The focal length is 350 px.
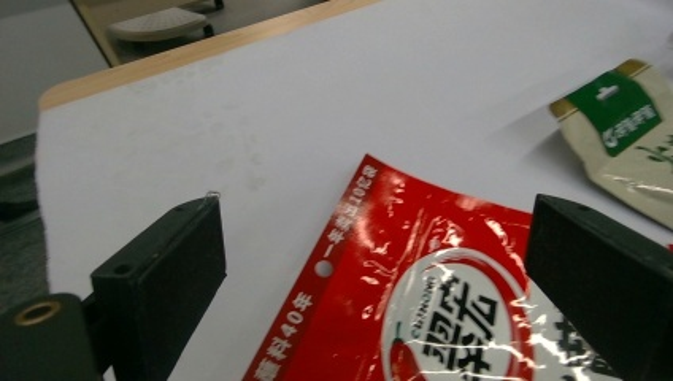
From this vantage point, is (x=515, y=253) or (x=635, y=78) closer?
(x=515, y=253)

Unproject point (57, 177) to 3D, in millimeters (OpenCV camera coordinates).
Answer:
(-192, -9, 235)

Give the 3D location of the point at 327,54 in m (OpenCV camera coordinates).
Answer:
(-0.009, -0.129, 0.327)

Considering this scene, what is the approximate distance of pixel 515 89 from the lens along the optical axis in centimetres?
27.5

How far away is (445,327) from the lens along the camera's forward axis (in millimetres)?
152

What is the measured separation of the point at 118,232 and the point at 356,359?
0.156m

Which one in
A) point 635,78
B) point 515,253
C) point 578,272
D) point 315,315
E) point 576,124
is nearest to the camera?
point 578,272

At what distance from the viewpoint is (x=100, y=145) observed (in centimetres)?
25.5

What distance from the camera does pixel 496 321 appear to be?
0.153 m

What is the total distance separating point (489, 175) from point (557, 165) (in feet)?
0.150

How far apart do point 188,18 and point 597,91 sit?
1822 millimetres

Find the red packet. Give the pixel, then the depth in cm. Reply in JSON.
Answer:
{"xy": [429, 302], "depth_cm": 16.0}

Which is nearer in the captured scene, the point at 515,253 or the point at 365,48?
the point at 515,253

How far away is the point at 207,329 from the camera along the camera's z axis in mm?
162

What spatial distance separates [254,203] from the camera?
211mm

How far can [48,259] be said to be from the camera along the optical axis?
0.193 m

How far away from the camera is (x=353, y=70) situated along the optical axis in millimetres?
306

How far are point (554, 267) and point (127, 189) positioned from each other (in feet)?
0.778
